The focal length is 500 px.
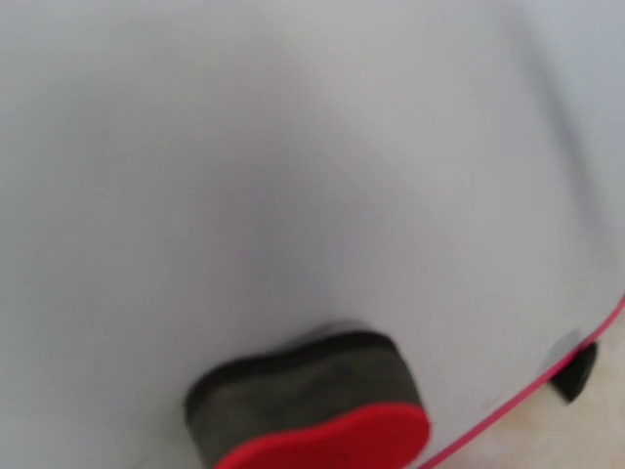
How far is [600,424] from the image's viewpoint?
0.669 ft

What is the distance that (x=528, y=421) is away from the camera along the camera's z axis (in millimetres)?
201

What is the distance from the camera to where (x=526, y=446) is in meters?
0.193

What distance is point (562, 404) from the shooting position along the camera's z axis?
0.686 feet

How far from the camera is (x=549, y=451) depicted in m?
0.192
